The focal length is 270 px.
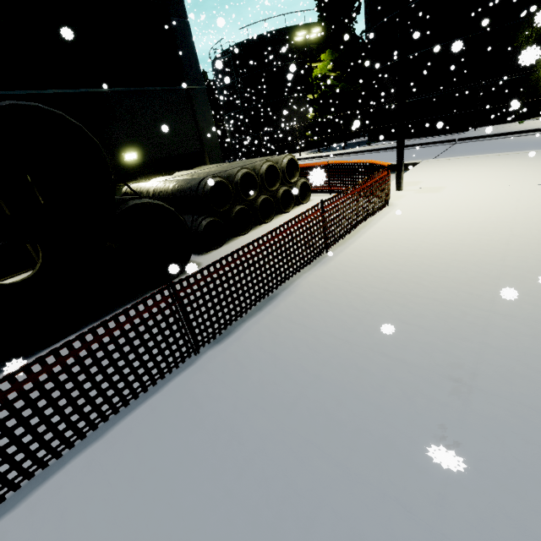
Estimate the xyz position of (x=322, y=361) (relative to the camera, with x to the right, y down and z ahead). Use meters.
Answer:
(0.59, 1.03, 3.07)

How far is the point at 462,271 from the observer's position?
13.5 ft

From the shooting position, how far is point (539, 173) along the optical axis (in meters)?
7.74

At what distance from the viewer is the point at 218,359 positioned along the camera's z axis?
340cm

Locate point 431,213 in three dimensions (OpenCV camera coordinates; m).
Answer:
(3.89, -1.38, 6.54)

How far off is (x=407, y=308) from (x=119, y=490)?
3608 millimetres

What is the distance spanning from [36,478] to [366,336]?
11.7 ft

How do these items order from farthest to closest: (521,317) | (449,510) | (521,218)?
(521,218), (521,317), (449,510)

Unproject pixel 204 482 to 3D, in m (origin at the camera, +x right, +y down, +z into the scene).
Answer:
(-0.53, 1.70, 2.18)

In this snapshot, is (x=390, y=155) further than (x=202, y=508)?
Yes

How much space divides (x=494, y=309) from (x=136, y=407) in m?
4.33

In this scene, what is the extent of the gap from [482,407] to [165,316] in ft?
10.4

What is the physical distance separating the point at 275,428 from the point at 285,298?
2.14 meters

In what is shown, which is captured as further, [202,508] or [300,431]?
[300,431]

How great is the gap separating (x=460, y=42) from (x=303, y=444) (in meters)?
5.39

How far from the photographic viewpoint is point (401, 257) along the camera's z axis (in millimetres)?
4867

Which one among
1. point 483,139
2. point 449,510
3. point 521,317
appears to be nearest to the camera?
point 449,510

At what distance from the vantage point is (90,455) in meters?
2.57

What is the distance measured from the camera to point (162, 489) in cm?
219

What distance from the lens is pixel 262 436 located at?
7.97 feet

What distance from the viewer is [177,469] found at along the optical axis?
2.31 m

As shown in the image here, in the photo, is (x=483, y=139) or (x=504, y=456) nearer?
(x=504, y=456)

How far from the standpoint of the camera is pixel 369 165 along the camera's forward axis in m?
8.70
